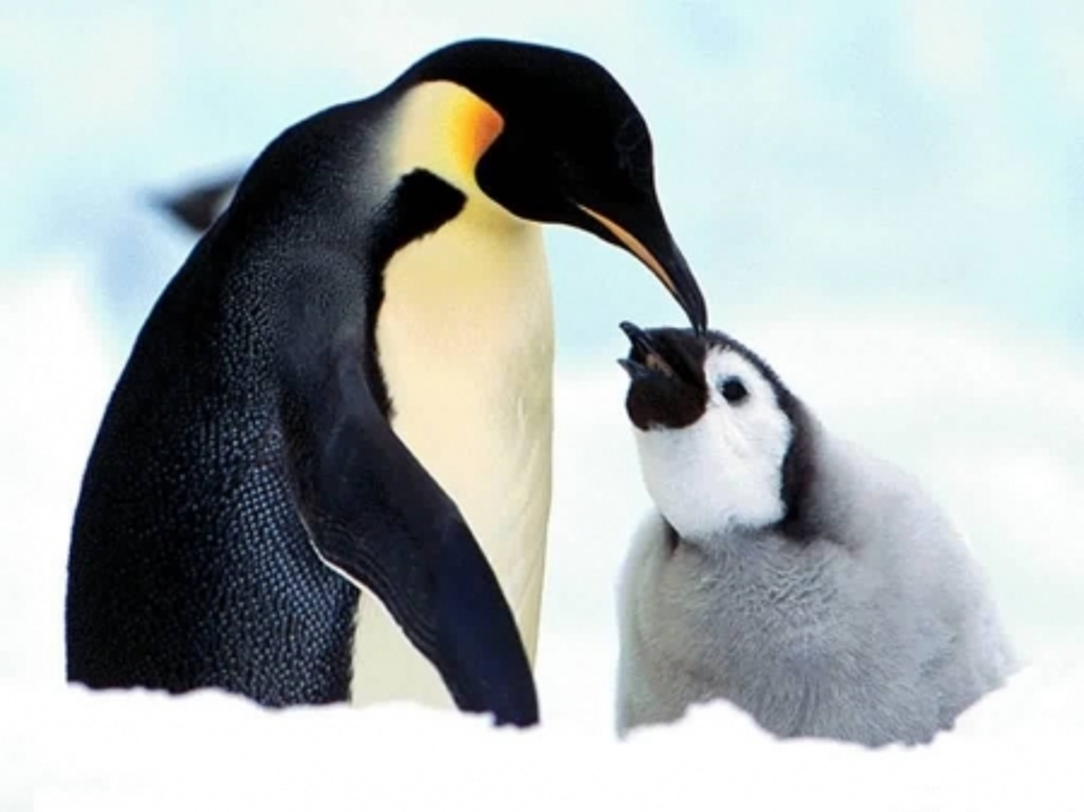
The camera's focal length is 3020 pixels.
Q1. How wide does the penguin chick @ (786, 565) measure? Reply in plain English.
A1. That'd be about 0.29 m.

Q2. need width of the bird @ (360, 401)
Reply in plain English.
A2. 0.32 m wide.

